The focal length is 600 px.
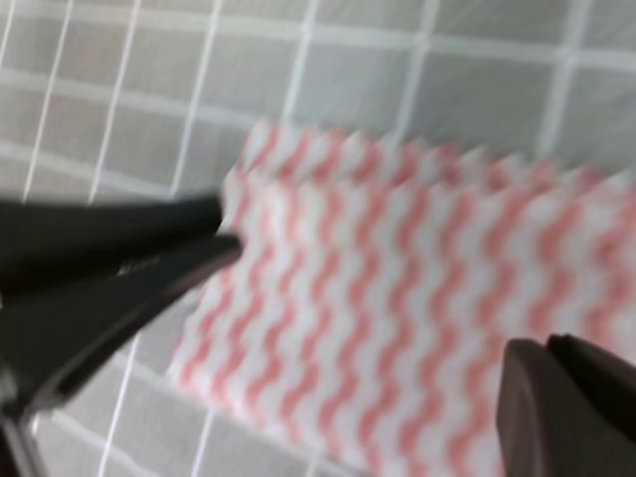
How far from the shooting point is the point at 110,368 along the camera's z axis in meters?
0.27

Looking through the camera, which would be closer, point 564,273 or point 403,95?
point 564,273

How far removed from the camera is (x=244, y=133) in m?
0.24

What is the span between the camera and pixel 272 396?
0.740 ft

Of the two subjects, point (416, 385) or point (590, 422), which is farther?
point (416, 385)

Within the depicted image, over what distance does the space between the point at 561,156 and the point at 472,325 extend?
5.8cm

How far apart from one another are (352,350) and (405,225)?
0.05 meters

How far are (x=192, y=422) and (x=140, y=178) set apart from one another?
0.11m

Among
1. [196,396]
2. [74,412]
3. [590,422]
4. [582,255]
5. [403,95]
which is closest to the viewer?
[590,422]

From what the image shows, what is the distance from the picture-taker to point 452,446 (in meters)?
0.19

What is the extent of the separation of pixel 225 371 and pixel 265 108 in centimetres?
10.4

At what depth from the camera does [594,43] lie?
0.18m

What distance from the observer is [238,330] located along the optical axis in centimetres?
23.6

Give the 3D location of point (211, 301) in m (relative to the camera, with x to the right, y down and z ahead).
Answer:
(-0.039, 0.019, 0.244)

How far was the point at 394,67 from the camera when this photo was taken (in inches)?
8.34

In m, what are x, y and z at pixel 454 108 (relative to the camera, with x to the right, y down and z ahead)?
(0.049, -0.048, 0.200)

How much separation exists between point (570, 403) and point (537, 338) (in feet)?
0.34

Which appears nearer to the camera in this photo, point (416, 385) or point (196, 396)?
point (416, 385)

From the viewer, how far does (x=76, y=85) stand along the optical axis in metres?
0.29

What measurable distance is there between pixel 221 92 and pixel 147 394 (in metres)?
0.13

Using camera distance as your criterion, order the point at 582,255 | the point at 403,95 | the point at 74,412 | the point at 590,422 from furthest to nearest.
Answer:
the point at 74,412 → the point at 403,95 → the point at 582,255 → the point at 590,422

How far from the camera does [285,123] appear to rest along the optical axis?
23.2 centimetres

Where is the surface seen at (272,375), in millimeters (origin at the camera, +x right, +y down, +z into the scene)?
(-13, 45, 226)
